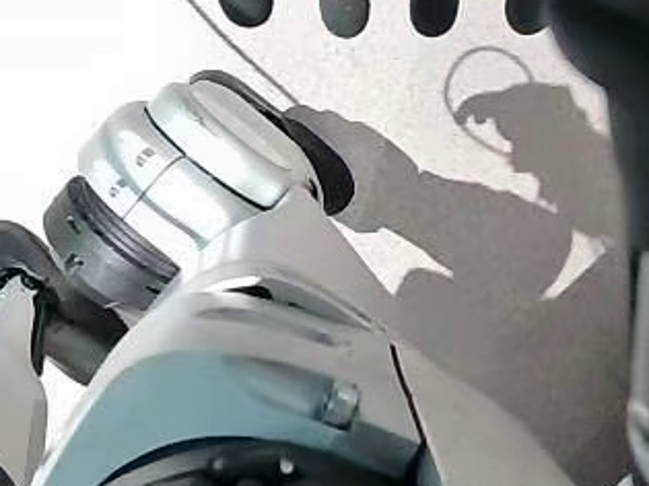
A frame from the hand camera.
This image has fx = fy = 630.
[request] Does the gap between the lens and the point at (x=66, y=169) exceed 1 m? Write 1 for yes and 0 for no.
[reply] 0
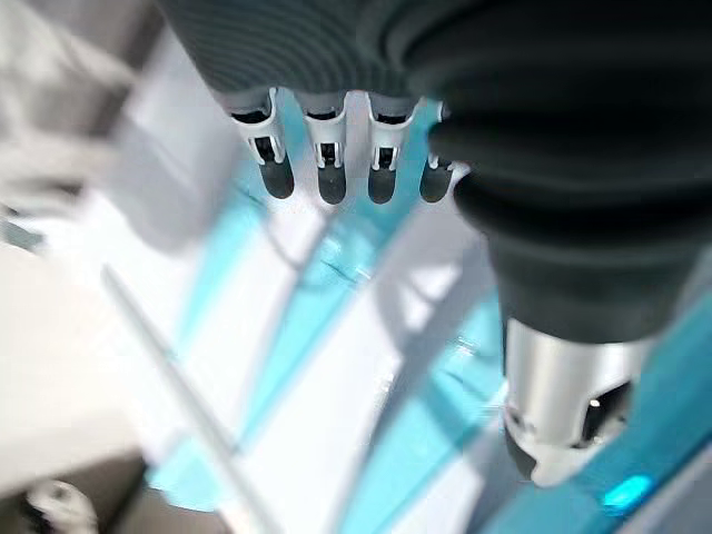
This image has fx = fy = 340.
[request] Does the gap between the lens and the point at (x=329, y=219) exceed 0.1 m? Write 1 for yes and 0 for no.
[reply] 1
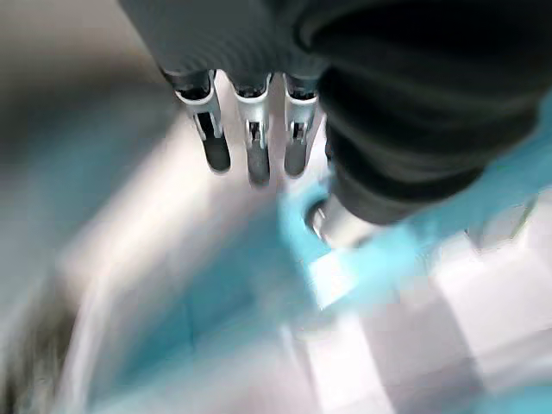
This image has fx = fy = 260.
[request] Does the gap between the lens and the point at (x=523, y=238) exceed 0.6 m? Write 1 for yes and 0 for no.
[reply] 0
